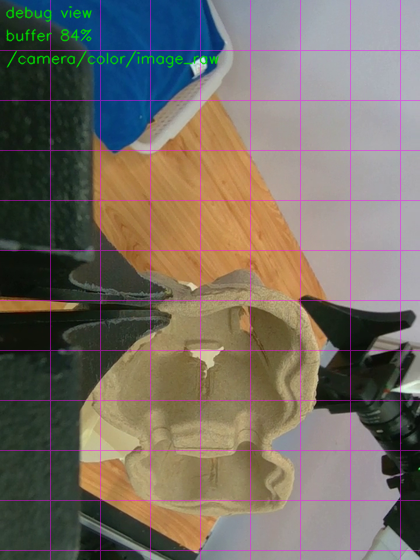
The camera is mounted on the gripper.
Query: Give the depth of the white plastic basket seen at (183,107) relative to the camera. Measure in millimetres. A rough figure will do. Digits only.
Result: 596
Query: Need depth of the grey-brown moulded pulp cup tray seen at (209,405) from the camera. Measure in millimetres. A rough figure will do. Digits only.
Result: 170
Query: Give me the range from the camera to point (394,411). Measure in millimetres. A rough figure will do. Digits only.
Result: 356
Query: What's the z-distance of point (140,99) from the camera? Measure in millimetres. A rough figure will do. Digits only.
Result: 539
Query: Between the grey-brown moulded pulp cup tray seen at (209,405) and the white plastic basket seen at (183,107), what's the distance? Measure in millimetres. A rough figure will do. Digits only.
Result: 534
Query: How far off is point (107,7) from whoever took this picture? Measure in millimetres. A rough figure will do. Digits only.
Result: 482
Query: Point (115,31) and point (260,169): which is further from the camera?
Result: point (260,169)
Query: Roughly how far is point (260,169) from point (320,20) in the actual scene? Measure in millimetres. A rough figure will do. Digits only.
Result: 312
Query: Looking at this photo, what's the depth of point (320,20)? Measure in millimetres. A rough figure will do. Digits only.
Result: 559
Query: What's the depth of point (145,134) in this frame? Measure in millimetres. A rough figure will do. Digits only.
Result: 577
